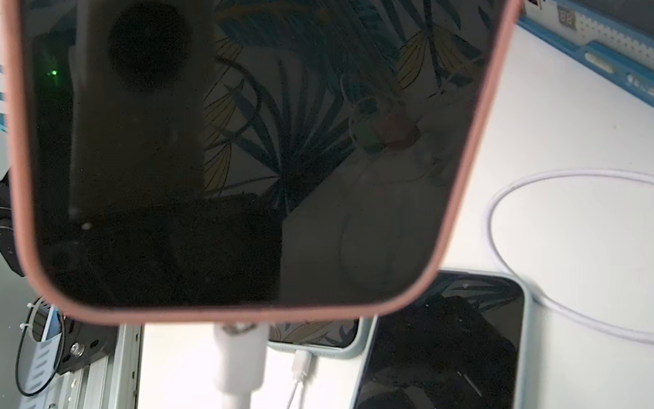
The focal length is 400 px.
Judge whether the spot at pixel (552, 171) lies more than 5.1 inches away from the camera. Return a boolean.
true
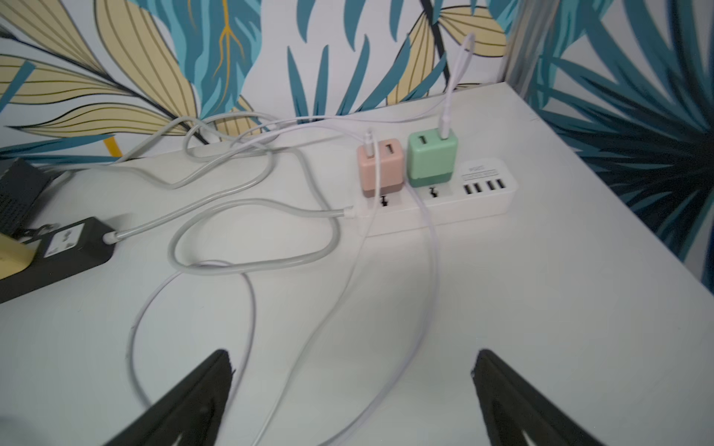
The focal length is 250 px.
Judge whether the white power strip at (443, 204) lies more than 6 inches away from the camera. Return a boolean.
true
